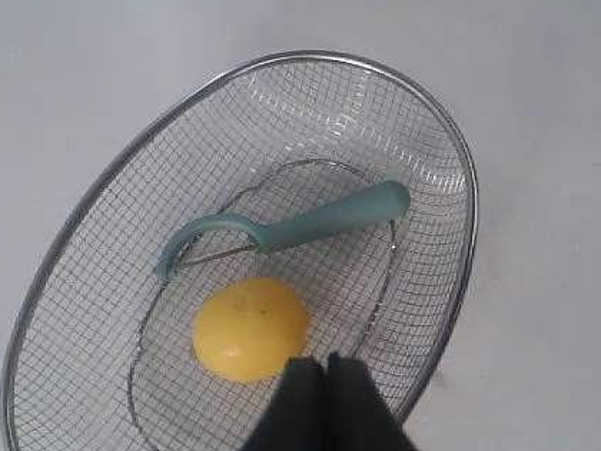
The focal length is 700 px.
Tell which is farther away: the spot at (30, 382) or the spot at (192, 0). The spot at (192, 0).
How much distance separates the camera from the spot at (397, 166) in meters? 0.445 m.
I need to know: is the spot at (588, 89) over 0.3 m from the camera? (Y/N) Y.
